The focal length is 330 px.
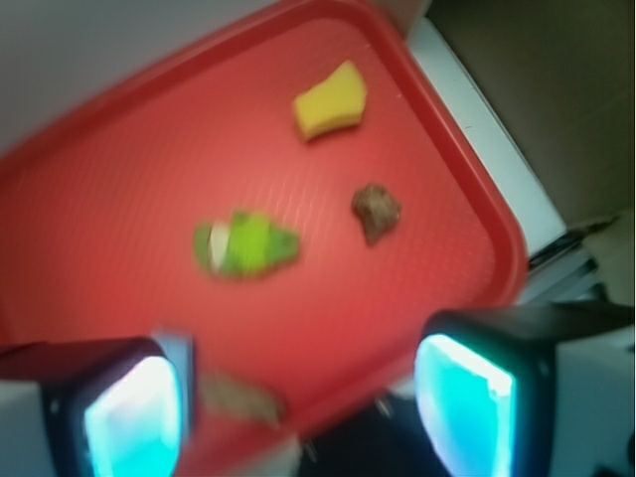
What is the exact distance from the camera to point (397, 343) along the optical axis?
24.5 centimetres

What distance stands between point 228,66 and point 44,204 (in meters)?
0.193

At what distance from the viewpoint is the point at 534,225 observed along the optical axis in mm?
260

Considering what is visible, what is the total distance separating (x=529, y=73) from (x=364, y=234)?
0.169 metres

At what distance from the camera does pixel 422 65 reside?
0.278 meters

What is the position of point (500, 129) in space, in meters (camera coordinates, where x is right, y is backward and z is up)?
(0.169, -0.270, 0.097)

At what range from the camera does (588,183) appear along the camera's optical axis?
222mm

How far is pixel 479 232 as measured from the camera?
254 millimetres

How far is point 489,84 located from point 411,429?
0.276 metres

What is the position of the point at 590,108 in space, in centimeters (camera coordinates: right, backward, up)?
(18.9, -19.4, 8.8)

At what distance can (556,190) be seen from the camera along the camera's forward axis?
0.253 meters

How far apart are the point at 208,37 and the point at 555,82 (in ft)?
0.888

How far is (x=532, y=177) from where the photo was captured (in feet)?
0.869

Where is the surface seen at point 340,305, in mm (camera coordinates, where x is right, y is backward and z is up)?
(29, -248, -47)

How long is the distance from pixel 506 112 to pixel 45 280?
0.403 meters

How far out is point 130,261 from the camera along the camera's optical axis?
0.254m

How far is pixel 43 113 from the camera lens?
270 mm

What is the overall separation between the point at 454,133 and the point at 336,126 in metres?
0.092
